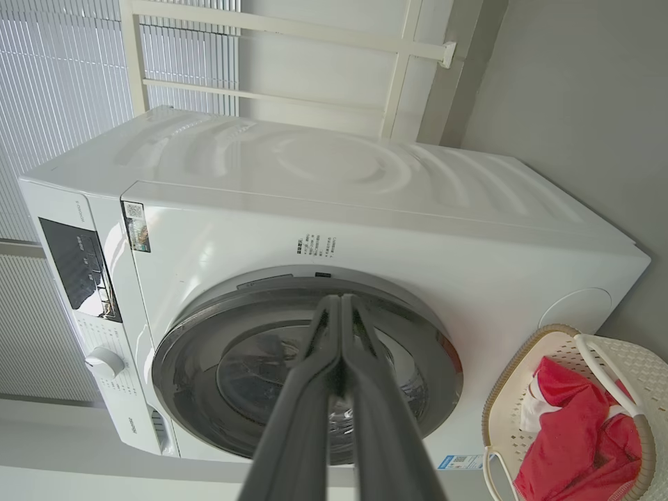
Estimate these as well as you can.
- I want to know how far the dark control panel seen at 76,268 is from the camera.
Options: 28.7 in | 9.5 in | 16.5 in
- 16.5 in
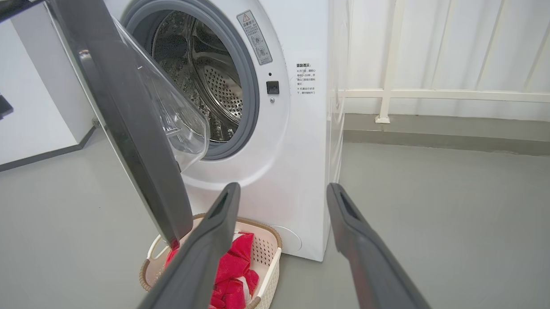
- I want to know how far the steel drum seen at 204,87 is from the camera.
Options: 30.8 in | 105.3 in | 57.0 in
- 30.8 in
